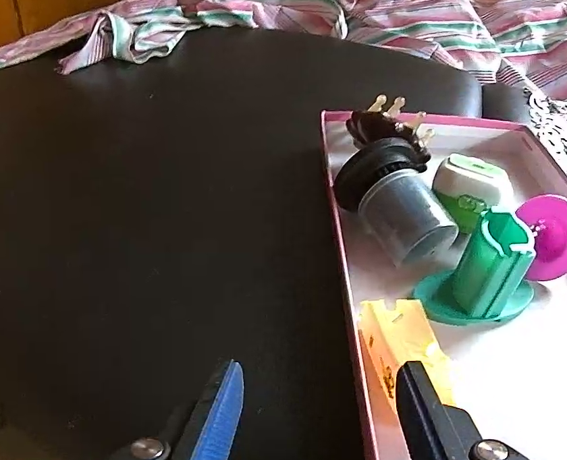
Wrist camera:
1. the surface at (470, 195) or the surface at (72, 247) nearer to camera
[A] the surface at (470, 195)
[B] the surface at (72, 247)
A
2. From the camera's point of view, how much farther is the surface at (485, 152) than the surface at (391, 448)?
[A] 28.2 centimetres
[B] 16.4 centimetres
B
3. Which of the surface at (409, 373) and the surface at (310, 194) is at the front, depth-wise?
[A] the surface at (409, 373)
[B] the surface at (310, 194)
A
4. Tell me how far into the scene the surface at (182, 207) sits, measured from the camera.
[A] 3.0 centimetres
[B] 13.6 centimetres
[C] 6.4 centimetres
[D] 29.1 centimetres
D
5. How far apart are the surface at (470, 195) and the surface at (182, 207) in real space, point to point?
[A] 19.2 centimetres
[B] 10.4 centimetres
A
